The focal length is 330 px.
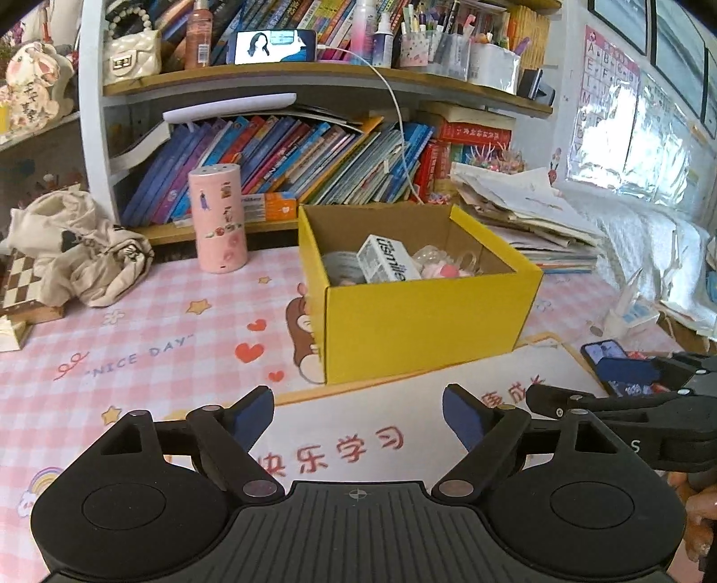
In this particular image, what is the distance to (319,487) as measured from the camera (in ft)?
0.198

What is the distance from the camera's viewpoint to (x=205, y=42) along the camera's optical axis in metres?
0.367

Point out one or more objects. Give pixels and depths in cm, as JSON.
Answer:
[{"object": "yellow cardboard box", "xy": [426, 323], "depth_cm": 31.8}, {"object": "pink cylinder", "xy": [218, 218], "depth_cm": 45.0}, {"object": "tape roll", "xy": [343, 267], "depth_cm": 49.0}]

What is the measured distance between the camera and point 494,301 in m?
0.328

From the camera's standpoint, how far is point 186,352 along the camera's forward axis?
1.165 ft

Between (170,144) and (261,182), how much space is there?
0.649 ft

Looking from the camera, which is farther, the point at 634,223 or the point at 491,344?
the point at 634,223

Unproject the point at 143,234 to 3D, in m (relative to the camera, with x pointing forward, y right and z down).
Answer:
(0.523, -0.407, -0.143)

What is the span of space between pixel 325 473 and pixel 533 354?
30.0 cm

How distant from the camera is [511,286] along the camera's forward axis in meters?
0.322

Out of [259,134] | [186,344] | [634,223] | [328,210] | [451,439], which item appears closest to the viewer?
[451,439]

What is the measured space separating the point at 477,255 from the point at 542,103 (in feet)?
1.581

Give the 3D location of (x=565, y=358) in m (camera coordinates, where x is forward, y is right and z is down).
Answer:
(0.390, 0.278, 0.065)

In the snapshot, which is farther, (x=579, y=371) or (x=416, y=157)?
(x=416, y=157)

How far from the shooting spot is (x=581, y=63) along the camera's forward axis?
772 millimetres

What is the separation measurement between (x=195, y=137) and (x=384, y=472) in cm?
60.6

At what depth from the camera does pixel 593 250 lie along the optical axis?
0.559 metres

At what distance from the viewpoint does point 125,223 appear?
529 mm
